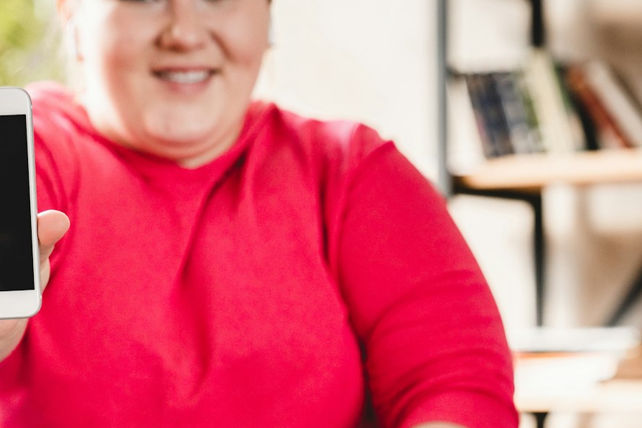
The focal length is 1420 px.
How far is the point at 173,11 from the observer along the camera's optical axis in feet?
3.33

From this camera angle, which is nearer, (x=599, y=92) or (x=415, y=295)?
(x=415, y=295)

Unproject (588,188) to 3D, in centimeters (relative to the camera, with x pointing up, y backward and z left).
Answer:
(5, -294, -54)

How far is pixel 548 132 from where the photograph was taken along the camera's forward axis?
2750 millimetres

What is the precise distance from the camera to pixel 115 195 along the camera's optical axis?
3.29 feet

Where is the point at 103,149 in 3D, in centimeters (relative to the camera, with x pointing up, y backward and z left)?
(5, -104, 16)

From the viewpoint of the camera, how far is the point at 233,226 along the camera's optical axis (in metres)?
1.01

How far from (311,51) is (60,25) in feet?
7.13

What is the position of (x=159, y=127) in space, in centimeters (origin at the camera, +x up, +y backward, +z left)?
(6, -102, 12)

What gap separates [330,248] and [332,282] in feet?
0.09

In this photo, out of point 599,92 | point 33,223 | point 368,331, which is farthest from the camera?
point 599,92

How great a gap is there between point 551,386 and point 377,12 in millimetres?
1034

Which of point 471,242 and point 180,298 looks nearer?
point 180,298

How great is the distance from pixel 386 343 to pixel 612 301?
1.99 meters

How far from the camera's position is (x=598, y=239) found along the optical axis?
2.93 m

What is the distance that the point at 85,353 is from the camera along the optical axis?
0.94 metres

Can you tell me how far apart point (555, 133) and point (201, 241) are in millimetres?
1824

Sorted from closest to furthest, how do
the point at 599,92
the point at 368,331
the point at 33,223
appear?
the point at 33,223, the point at 368,331, the point at 599,92

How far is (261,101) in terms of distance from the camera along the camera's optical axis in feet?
3.80

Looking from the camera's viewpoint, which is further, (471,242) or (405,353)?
(471,242)

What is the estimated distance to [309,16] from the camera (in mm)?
3304

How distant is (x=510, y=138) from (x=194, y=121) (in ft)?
5.93

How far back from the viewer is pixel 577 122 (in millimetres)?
2771
